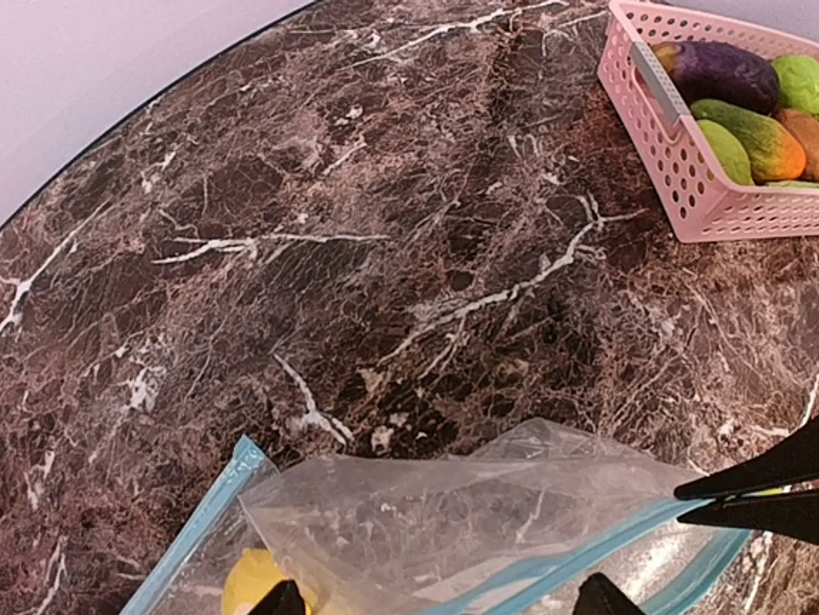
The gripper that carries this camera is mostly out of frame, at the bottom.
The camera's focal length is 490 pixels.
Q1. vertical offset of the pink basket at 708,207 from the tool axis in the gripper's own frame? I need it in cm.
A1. The up/down move of the end effector in its own frame that lines it up with the pink basket at 708,207 is 5.6 cm up.

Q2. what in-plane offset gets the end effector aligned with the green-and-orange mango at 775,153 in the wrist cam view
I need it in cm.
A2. Move 27.5 cm to the right and 10.4 cm up.

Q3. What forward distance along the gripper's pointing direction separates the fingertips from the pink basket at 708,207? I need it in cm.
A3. Roughly 23.3 cm ahead of the tips.

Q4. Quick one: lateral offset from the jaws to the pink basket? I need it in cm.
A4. Roughly 18.0 cm to the right.

